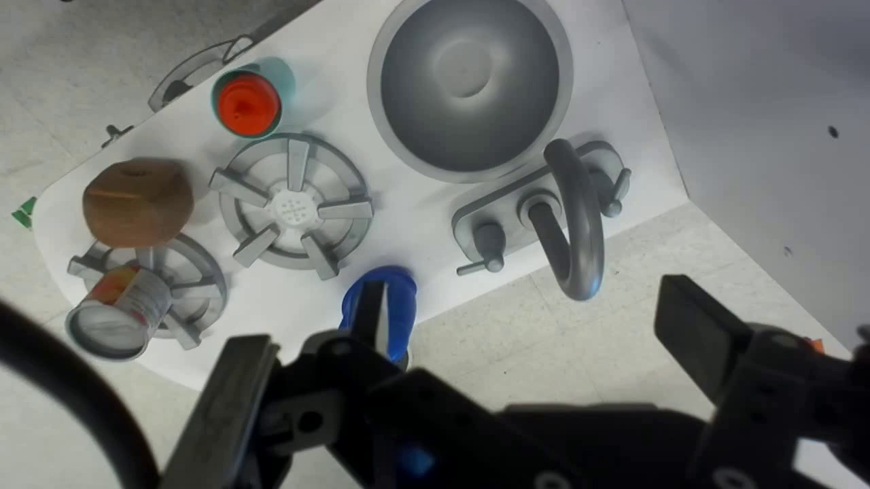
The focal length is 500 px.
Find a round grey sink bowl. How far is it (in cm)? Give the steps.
Location: (374, 89)
Edge pixels: (367, 91), (571, 91)
Apparent size = 571 - 367 = 204 px
Actual size ≈ 16.6 cm
Distance = focal length * actual size / apparent size = 500 * 16.6 / 204 = 40.7 cm
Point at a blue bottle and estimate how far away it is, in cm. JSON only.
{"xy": [403, 299], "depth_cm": 45.8}
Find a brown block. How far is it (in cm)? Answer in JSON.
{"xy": [138, 202], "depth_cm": 37.2}
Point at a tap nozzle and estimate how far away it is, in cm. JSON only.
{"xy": [586, 233], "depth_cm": 29.8}
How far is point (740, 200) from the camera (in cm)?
32.5
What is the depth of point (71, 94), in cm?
85.8
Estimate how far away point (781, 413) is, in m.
0.085
